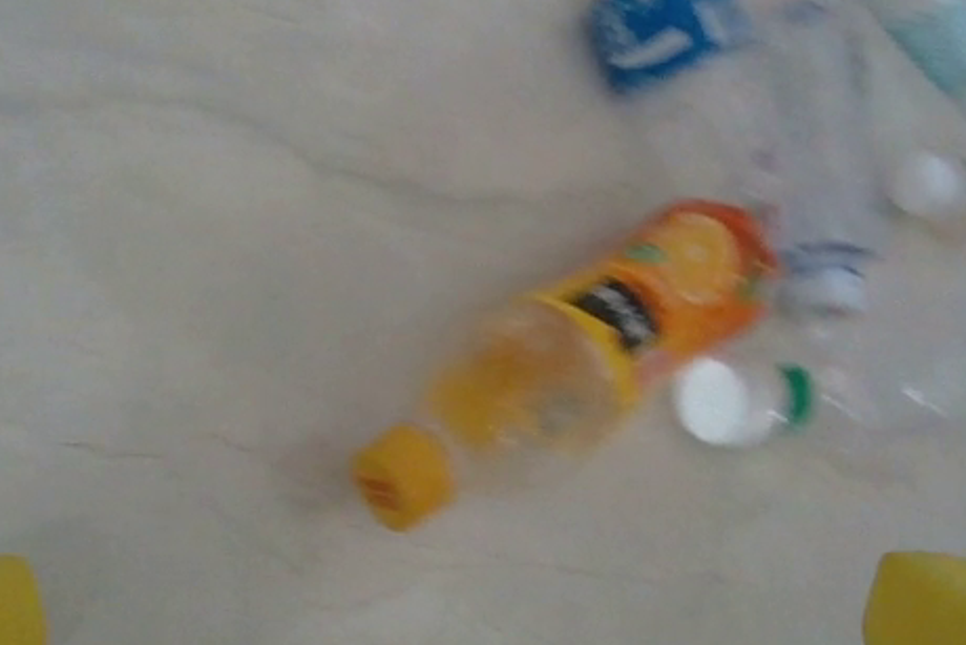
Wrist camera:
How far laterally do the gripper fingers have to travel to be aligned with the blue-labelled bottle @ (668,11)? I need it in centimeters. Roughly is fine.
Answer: Around 10 cm to the right.
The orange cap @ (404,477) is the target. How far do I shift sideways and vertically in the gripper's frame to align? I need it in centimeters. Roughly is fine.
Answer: Aligning the claw with the orange cap @ (404,477) in gripper coordinates takes 1 cm to the left and 9 cm down.
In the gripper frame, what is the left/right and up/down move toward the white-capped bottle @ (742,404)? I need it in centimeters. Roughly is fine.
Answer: To line the gripper up with the white-capped bottle @ (742,404) in its own frame, it should move 12 cm to the right and 12 cm down.
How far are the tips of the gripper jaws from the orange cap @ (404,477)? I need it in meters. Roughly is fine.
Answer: The fingertips are 0.15 m from the orange cap @ (404,477).
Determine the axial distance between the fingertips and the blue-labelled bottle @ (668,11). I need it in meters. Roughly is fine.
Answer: 0.31 m.
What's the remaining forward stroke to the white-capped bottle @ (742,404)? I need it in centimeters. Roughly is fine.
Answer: About 22 cm, forward only.
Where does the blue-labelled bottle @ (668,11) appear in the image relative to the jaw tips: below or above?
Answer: In the image, the blue-labelled bottle @ (668,11) is above the jaw tips.
